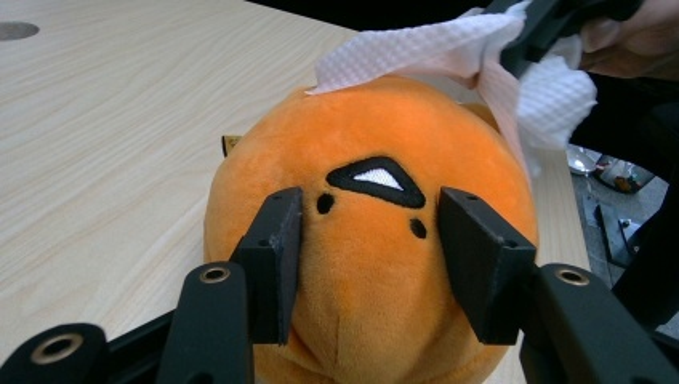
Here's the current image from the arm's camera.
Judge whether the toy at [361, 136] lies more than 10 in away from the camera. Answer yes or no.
no

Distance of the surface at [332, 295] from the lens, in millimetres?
84

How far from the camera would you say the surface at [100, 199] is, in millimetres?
195

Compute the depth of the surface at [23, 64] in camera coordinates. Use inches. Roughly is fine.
11

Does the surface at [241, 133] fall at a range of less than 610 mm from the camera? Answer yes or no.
yes

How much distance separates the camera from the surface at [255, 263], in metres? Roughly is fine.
0.07

